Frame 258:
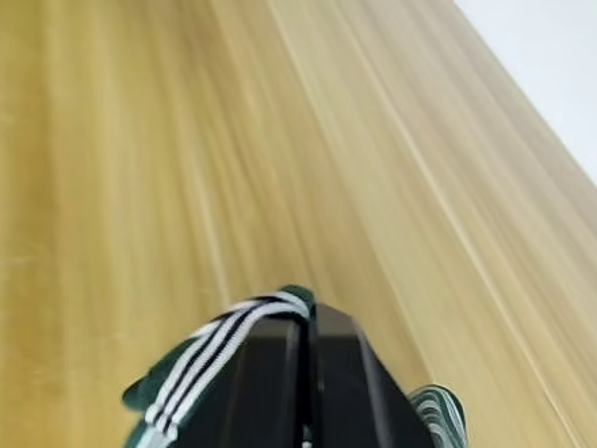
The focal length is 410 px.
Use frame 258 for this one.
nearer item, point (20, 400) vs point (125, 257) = Point (20, 400).
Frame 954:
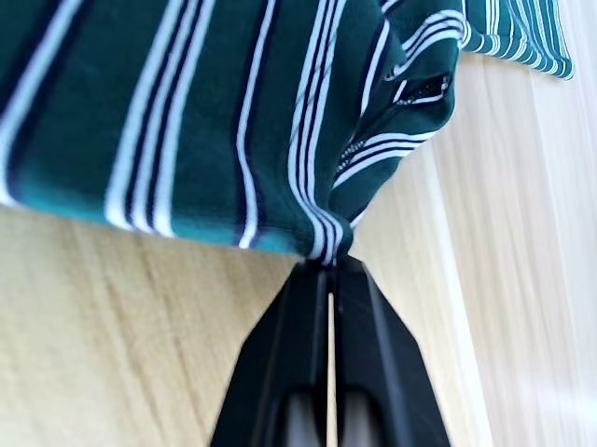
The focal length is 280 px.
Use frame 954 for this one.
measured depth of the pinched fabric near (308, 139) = 4.1 inches.
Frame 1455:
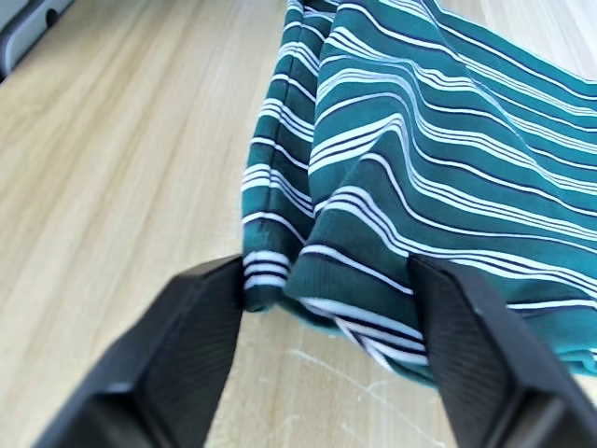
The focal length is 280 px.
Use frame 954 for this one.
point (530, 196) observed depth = 8.0 inches.
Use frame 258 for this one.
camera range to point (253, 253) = 10.5 inches.
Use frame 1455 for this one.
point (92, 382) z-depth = 1.9 inches.
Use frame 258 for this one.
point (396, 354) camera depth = 10.7 inches.
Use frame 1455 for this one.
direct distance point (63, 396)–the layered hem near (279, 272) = 3.2 inches.
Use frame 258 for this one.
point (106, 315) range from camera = 7.7 inches.
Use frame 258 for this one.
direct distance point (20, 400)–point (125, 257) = 3.5 inches.
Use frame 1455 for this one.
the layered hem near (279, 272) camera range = 3.5 inches.
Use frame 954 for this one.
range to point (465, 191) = 6.3 inches.
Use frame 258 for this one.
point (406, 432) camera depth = 2.3 inches.
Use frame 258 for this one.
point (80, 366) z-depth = 6.9 inches.
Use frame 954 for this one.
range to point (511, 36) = 7.2 inches.
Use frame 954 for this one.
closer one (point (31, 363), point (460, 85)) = Point (31, 363).
